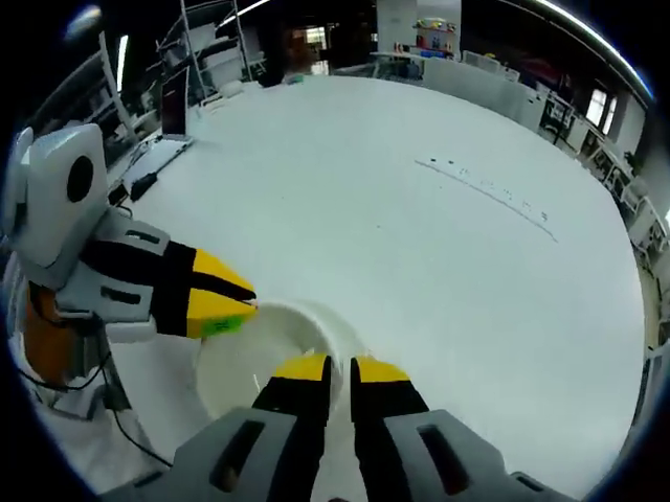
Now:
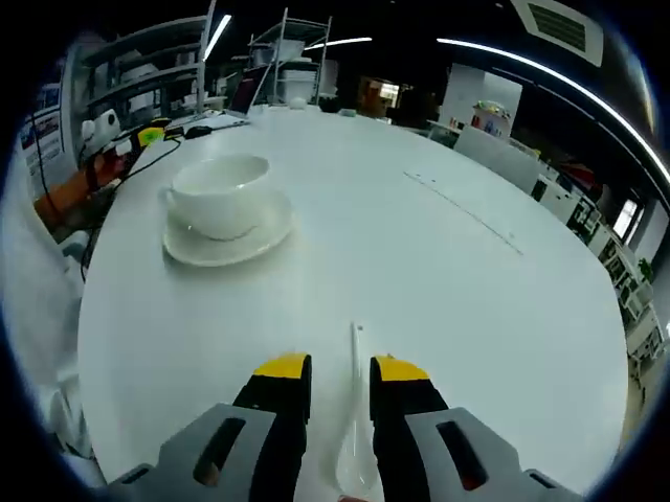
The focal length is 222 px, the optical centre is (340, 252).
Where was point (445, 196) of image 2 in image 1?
[469, 181]
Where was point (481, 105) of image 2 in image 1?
[421, 23]
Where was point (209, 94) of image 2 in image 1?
[138, 114]
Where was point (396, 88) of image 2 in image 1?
[321, 30]
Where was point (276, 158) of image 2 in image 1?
[257, 200]
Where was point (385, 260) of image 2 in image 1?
[464, 335]
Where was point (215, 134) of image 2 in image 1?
[162, 176]
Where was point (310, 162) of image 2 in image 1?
[303, 191]
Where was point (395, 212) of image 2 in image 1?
[443, 248]
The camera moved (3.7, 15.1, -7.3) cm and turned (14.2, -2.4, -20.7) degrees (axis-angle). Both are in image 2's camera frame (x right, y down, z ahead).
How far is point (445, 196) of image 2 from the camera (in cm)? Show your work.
In image 1: (469, 181)
Lens distortion: too large to triangulate
Depth ≈ 37.9 cm
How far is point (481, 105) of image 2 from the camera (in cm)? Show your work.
In image 1: (421, 23)
Lens distortion: too large to triangulate
Depth ≈ 253.7 cm
